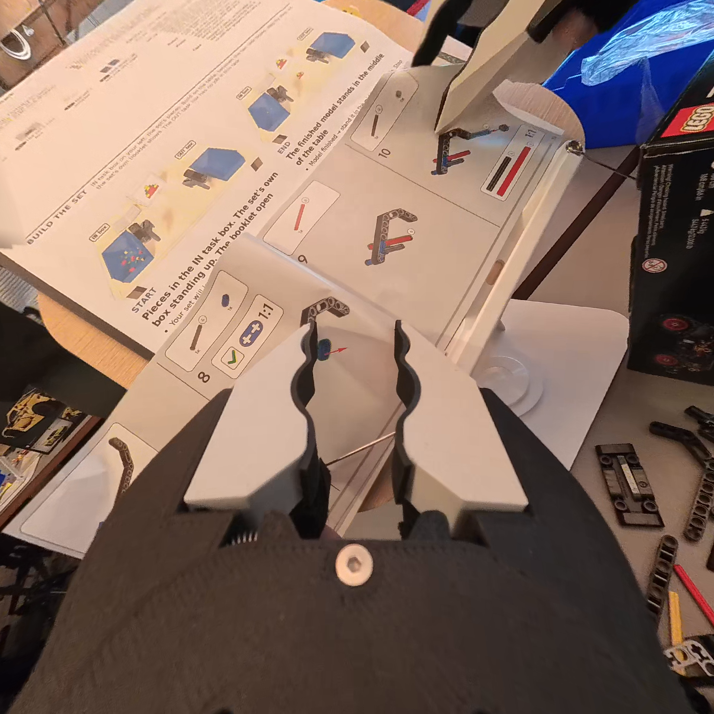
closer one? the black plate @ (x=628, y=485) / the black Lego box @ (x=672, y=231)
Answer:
That would be the black Lego box.
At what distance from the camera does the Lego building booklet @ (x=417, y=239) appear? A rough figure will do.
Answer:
Roughly 0.18 m from the viewpoint.
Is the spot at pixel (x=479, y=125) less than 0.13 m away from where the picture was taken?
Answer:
No.
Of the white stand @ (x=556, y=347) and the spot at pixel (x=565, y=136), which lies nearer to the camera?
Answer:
The spot at pixel (x=565, y=136) is closer to the camera.
